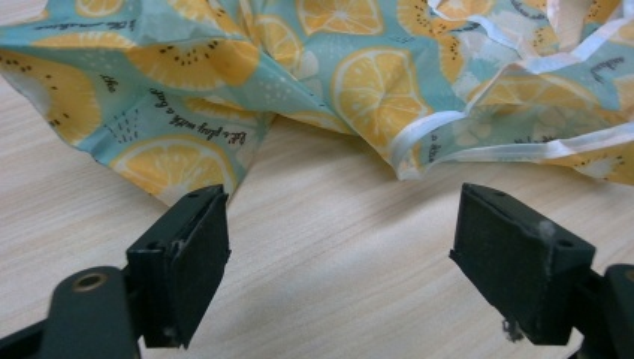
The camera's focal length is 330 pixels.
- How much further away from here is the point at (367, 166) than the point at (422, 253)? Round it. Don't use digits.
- two centimetres
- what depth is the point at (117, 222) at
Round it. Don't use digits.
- fourteen centimetres
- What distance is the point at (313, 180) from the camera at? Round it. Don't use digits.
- fifteen centimetres
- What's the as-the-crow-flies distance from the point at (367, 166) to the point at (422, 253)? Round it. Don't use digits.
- five centimetres
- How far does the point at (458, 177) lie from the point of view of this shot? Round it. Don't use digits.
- sixteen centimetres
